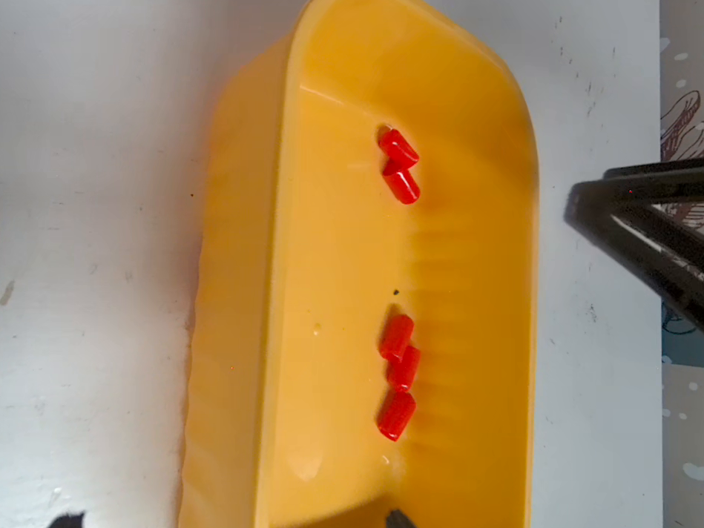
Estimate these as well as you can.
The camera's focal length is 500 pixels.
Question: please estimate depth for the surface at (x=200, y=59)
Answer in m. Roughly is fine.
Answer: 0.19 m.

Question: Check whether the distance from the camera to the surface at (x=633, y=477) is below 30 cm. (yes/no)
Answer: No.

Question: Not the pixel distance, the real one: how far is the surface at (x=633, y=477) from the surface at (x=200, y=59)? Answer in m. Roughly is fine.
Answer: 0.56 m.

